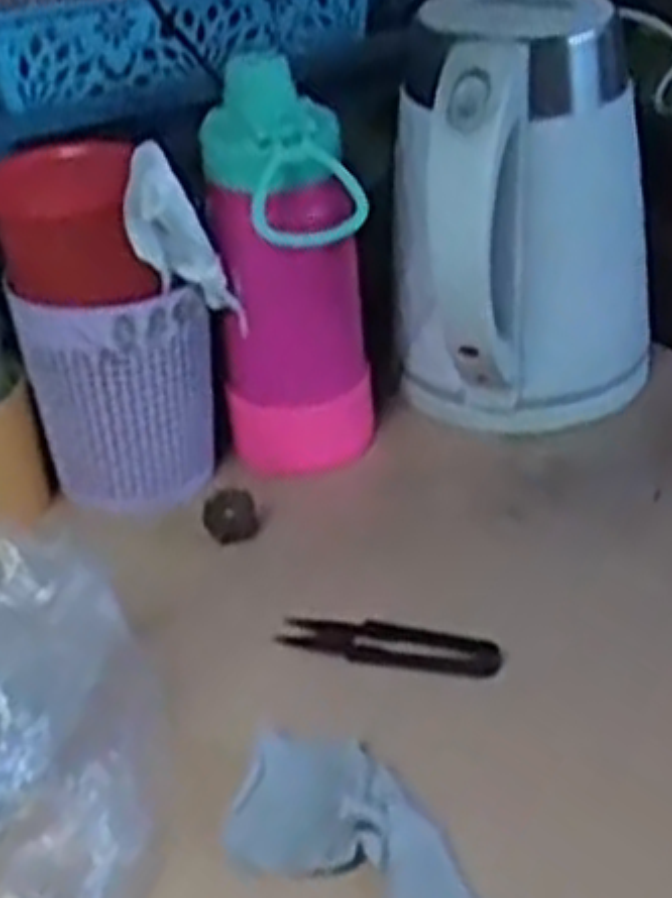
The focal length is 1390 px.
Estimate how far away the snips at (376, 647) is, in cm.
60.9
